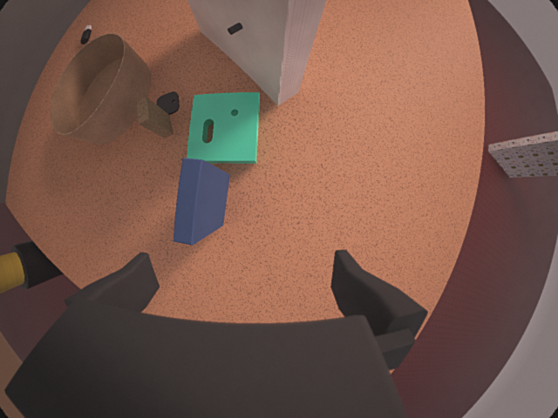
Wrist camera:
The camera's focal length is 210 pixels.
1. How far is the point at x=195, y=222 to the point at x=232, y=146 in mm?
92
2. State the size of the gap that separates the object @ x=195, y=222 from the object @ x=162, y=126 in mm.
66
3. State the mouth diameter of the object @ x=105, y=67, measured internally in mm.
121
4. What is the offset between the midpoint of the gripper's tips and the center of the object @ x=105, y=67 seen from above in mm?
248
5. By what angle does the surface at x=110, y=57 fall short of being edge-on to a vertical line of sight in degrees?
2
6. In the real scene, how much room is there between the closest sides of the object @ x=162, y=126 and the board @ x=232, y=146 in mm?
23
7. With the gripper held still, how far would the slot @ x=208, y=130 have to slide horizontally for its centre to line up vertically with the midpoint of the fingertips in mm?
105
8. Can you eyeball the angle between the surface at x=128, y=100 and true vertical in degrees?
0
